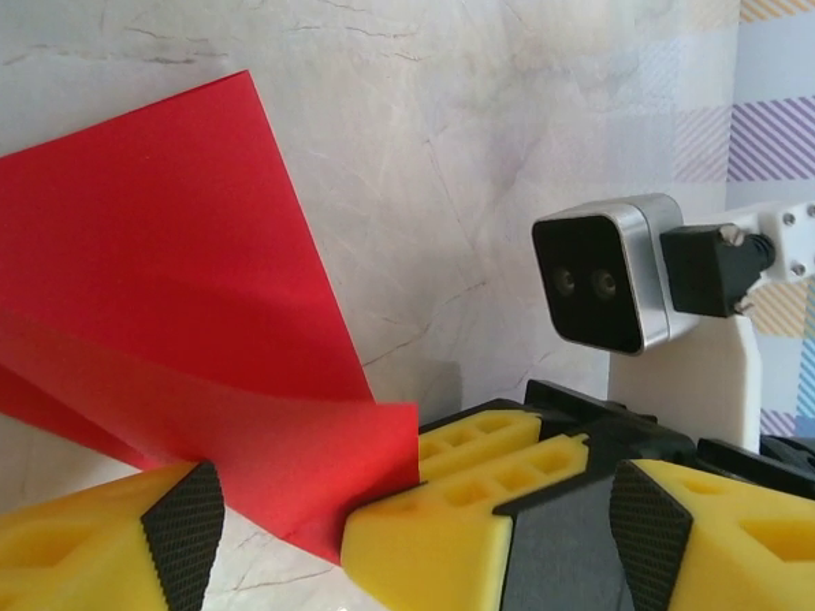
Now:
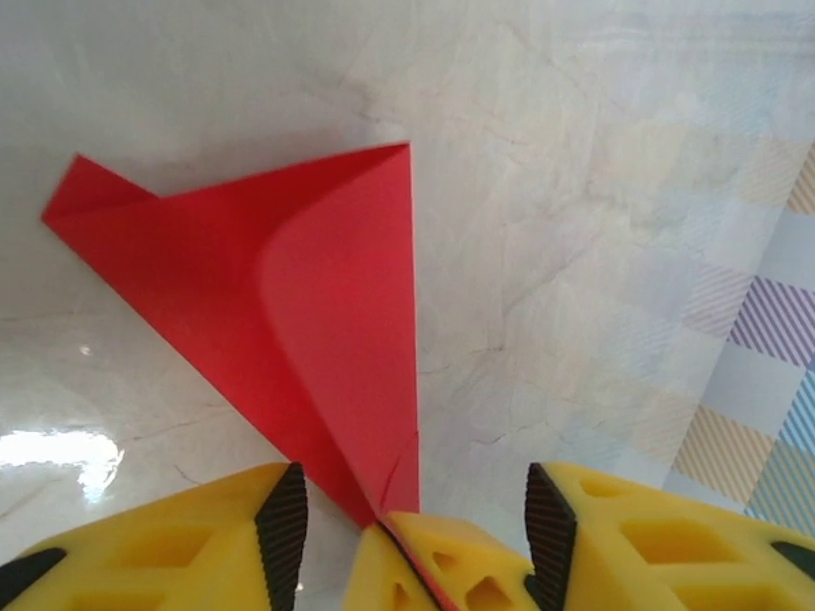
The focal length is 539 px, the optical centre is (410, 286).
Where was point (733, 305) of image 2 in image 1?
[721, 143]
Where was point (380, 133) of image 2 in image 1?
[199, 75]
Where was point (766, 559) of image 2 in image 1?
on the gripper
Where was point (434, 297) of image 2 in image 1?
[373, 256]
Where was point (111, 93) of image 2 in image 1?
out of view
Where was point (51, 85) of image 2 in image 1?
out of view
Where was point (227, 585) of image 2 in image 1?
on the gripper
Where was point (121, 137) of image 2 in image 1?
out of view
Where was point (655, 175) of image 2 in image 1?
[588, 26]
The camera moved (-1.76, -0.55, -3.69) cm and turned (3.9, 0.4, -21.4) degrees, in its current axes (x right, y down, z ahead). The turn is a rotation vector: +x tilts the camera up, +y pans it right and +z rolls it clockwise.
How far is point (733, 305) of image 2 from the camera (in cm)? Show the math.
Same point in image 1: (721, 143)
Lens distortion: small
With the camera's turn undone = (721, 143) rotated by (-3.9, -0.4, 21.4) degrees = (737, 302)
Shift in x = 737 - 733 = 4 px, too small to triangulate
Depth by eye ~ 56.0 cm
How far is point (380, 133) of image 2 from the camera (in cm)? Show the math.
Same point in image 1: (199, 75)
Lens distortion: small
With the camera's turn undone = (199, 75) rotated by (-3.9, -0.4, 21.4) degrees = (283, 54)
Shift in x = 283 - 380 = -97 px
Pixels from centre = 283 - 410 = -127 px
Depth = (focal length * move right - pixels from centre * move ahead) / shift = (539 * (-1.76) - (-127) * (-3.69)) / (-97) = (-948.64 - 468.63) / (-97) = -1417.27 / (-97) = 14.6 cm
